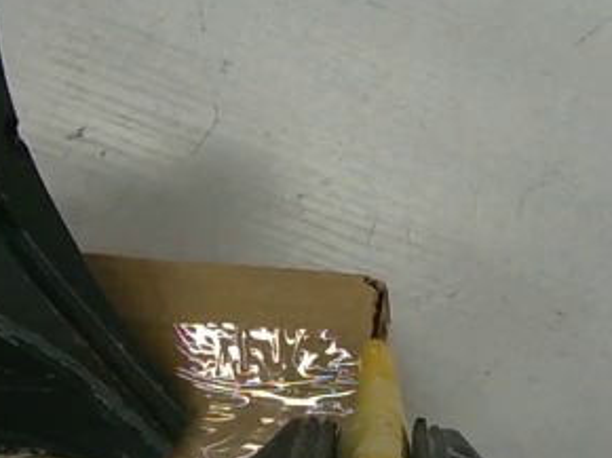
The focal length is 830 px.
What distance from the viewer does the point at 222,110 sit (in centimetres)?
28.6

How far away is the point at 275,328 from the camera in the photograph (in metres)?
0.245

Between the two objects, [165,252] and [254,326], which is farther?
[165,252]

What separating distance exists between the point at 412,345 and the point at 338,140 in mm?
74

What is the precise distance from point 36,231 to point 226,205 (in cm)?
12.4

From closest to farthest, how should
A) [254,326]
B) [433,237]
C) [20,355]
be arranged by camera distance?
[20,355] < [254,326] < [433,237]

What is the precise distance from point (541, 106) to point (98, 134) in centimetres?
15.3

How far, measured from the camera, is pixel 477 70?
0.923 feet

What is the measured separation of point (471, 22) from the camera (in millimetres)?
281

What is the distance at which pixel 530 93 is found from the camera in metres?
0.281

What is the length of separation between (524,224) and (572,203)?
0.061ft

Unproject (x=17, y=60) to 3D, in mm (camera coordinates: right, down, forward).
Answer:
(-98, -58, 288)

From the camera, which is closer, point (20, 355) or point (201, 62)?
point (20, 355)

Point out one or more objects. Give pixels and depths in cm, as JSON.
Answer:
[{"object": "box", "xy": [273, 328], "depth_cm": 24.5}]

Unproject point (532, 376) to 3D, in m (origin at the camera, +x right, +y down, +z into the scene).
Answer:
(0.077, 0.050, 0.282)

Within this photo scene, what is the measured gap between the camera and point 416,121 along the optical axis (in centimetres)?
28.3

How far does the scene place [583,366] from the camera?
281 mm

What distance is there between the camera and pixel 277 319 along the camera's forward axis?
0.244 meters
